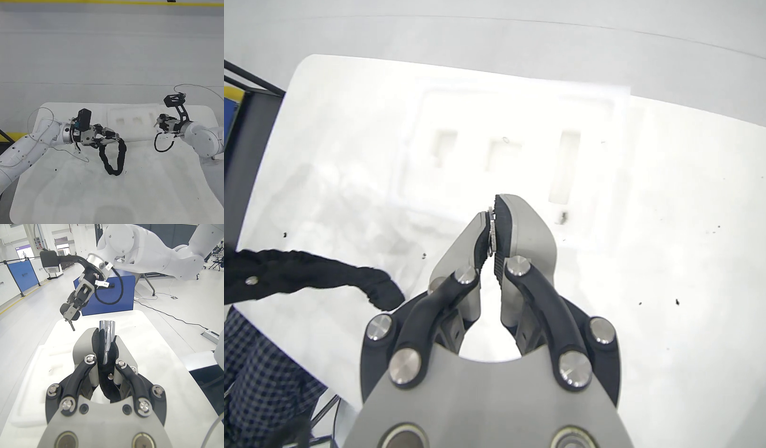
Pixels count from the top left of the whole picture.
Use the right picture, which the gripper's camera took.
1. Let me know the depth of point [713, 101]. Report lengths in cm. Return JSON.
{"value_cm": 75.6}
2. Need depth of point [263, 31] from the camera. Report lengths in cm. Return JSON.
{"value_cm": 153.8}
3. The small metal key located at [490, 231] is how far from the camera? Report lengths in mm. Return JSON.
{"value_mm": 112}
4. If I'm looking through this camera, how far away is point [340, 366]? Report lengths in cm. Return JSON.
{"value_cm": 38.8}
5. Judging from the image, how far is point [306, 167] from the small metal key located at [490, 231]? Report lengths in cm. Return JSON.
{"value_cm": 51.4}
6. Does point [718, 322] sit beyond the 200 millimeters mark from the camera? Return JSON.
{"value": true}
